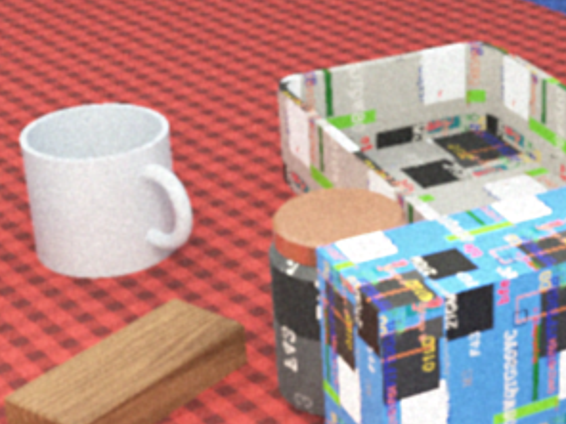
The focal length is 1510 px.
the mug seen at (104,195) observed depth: 96cm
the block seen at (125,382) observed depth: 81cm
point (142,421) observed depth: 82cm
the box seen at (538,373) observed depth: 65cm
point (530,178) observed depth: 107cm
